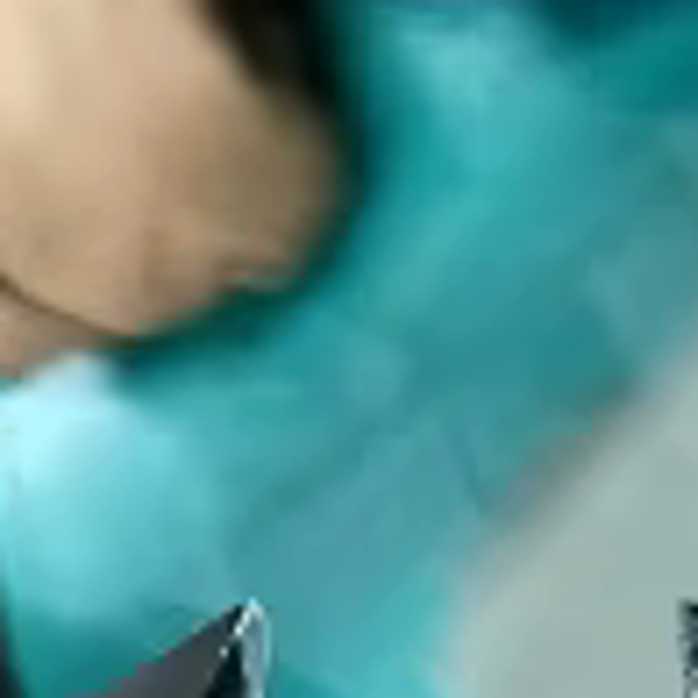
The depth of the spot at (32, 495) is 20.3 inches.
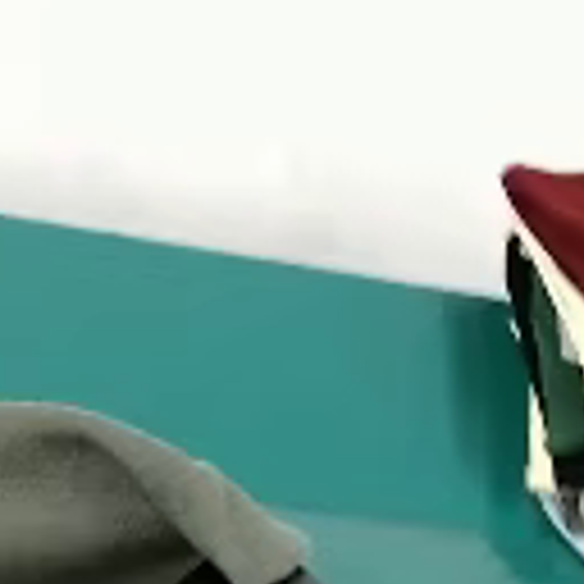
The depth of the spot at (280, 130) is 42.0 inches.
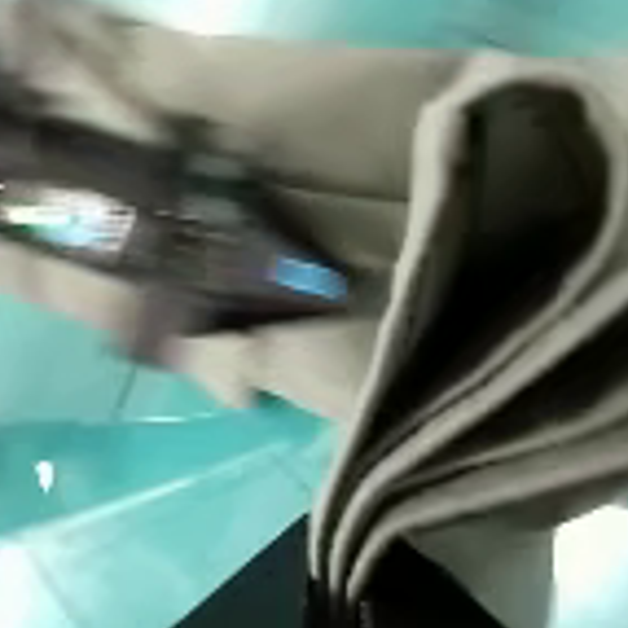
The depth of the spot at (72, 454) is 24.3 inches.
